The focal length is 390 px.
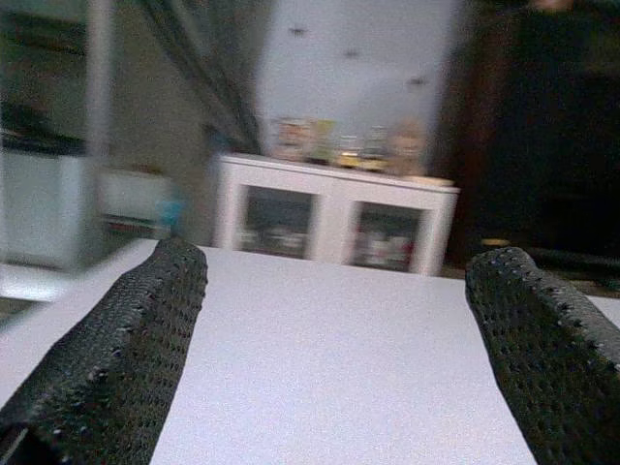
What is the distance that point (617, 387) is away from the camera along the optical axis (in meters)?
0.056

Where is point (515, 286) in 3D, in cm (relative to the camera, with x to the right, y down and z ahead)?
(4.3, 1.2, 8.1)

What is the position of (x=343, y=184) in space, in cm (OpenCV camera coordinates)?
(9.6, -12.8, 111.1)

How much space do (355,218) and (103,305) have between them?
1.091 m

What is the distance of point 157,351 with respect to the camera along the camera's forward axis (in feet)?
0.235

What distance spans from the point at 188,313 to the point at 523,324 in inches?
2.78

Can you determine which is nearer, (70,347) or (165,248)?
(70,347)

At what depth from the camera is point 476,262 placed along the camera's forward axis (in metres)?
0.100

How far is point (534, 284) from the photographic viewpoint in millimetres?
78

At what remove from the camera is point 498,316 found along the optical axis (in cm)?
8.6

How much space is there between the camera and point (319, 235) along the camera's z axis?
1.160 meters

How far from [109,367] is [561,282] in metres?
0.082

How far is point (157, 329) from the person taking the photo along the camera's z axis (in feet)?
0.236

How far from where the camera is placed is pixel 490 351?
0.290 feet

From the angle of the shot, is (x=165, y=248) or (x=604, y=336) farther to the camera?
(x=165, y=248)

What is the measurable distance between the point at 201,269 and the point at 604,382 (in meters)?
0.082

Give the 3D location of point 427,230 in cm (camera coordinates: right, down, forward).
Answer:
(35.1, 0.1, 116.3)

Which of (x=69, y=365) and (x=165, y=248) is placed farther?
(x=165, y=248)

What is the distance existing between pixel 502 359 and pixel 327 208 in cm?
105.3

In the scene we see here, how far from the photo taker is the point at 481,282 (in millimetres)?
94
